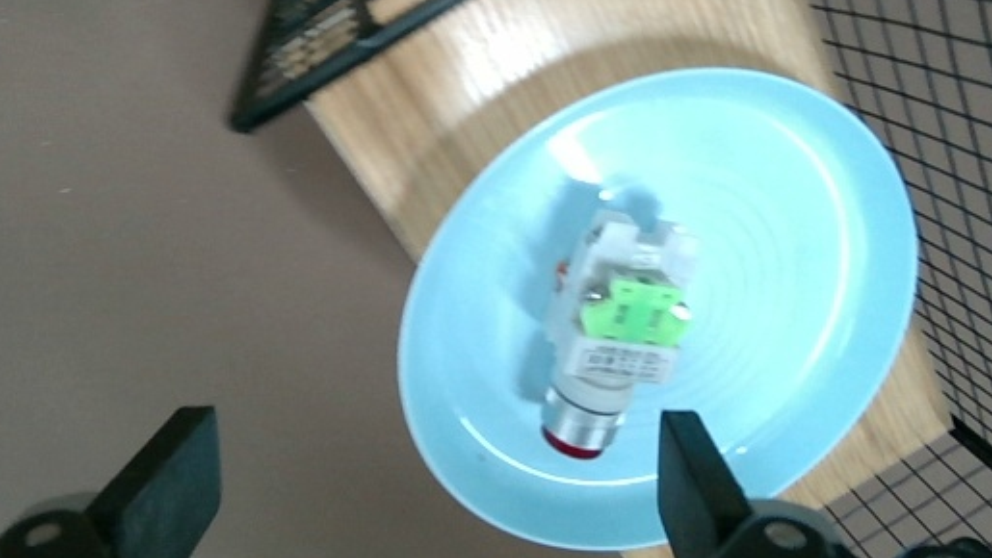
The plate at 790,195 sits 15.9 centimeters from the gripper's fingertips.
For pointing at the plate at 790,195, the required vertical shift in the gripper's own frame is up.
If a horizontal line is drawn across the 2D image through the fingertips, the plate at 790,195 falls above it.
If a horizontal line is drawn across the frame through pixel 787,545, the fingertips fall above it.
